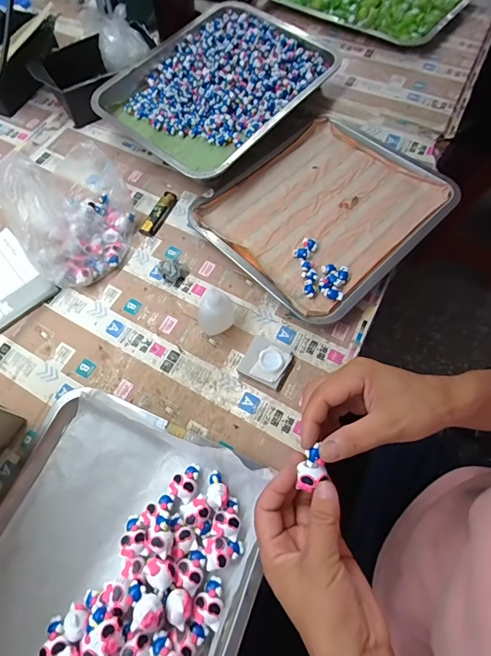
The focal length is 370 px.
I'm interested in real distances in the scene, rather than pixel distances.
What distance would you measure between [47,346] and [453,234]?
117.9 cm

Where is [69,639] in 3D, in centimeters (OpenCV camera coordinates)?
(-14.7, 25.6, 30.5)

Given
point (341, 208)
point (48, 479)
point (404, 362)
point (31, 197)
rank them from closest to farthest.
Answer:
point (48, 479), point (31, 197), point (341, 208), point (404, 362)

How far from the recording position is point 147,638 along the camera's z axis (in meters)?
0.306

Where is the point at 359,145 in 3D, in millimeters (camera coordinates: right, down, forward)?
(171, -278, 559)

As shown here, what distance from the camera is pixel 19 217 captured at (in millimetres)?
416

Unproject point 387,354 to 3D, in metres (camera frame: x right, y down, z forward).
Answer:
(0.415, 0.074, 1.131)

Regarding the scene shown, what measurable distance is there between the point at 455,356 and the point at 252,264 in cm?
90.0

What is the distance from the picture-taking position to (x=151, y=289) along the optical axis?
18.75 inches

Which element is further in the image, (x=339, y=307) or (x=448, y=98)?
(x=448, y=98)

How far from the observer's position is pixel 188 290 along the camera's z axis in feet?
1.563

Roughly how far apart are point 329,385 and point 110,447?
0.239 meters

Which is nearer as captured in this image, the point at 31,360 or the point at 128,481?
the point at 128,481

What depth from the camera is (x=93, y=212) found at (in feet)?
1.578

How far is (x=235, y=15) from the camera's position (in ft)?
1.917

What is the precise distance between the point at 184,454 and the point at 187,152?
436mm

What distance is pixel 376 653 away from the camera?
0.258 m

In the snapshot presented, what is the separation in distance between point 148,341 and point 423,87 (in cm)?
56.8

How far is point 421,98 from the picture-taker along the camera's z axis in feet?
1.855

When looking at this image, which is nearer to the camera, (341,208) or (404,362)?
(341,208)

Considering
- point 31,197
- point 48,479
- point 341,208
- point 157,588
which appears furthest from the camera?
point 341,208

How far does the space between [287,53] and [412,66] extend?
0.206 meters

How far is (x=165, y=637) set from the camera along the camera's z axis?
1.013 feet
